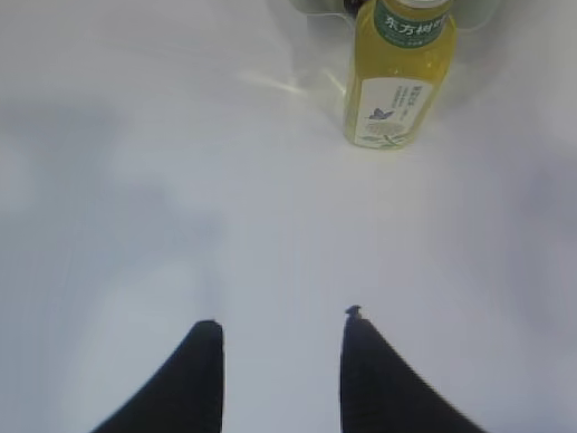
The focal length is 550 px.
Between point (372, 423) and point (421, 118), the greater distance from the camera belongs to point (421, 118).
From the lens, point (65, 37) is about 20 in away.
A straight line from point (324, 276) to point (333, 171) would be 3 in long.
Between point (373, 263) and point (421, 118), the distance is 5 in.
The estimated distance from point (65, 37) to point (372, 423) is 20 in.
Along the camera's viewing axis, point (333, 171) is 18 in out.
